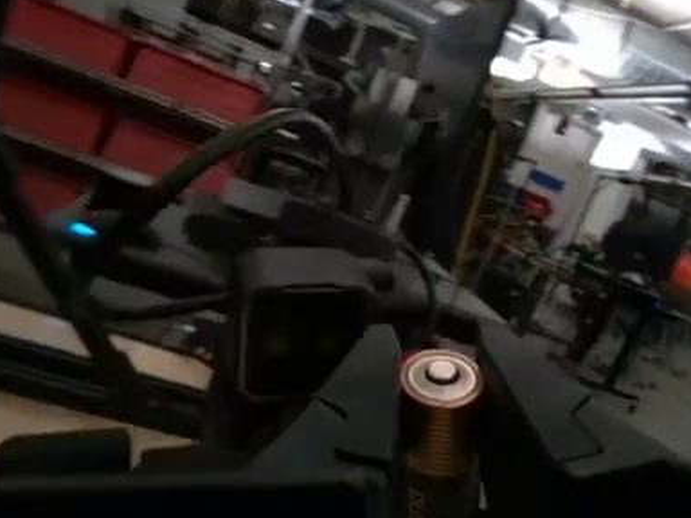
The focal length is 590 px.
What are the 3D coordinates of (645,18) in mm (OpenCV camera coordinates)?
(2241, -1796, 4239)

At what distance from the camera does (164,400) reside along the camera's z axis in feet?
2.012

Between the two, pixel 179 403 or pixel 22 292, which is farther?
pixel 22 292

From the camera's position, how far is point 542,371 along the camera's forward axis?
8.1cm

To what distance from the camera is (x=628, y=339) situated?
172.12 inches

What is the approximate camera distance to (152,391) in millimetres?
615

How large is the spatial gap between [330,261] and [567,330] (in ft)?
15.637

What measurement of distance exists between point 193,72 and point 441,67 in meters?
1.508

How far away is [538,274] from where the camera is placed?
188.97 inches

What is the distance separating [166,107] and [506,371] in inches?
95.79

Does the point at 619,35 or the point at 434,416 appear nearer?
the point at 434,416

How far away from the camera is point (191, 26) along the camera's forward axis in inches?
172.08

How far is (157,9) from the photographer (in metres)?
4.346

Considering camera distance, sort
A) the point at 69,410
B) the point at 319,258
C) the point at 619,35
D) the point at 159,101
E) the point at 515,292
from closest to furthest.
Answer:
the point at 319,258, the point at 69,410, the point at 159,101, the point at 619,35, the point at 515,292

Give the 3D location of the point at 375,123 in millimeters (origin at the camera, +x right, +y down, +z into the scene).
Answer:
(21, -96, 414)

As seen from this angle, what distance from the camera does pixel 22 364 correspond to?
588mm

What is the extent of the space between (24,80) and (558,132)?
428.0cm

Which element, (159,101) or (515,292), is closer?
(159,101)

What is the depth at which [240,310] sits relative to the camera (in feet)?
0.653

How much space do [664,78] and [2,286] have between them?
4553 millimetres

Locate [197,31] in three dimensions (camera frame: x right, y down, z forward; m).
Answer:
(-1.089, -1.674, 4.312)

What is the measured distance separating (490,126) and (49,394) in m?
0.969

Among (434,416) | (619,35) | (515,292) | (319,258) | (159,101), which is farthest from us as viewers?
(515,292)
